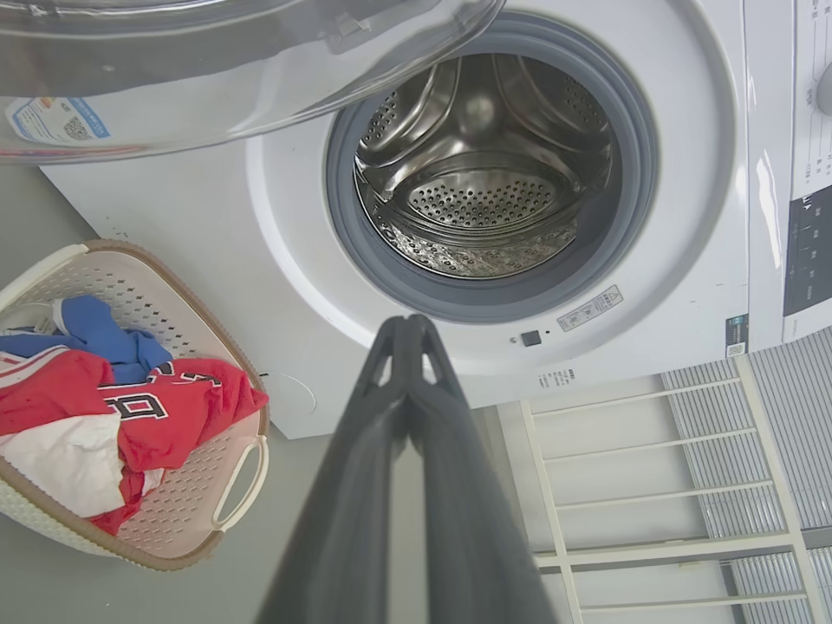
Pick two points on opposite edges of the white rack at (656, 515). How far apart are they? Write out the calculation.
True size ≈ 83.1 cm
Endpoints: (552, 537), (787, 488)
Size in the image = sqrt((787 - 552)^2 + (537 - 488)^2) = 240 px
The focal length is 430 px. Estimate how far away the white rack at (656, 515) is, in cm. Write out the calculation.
Depth = focal length * true size / size in the image = 430 * 83.1 / 240 = 148.9 cm
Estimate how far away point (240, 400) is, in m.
0.53
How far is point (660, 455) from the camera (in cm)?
160.4
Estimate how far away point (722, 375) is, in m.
1.54
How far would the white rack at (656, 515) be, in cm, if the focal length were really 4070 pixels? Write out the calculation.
Depth = focal length * true size / size in the image = 4070 * 83.1 / 240 = 1409.2 cm
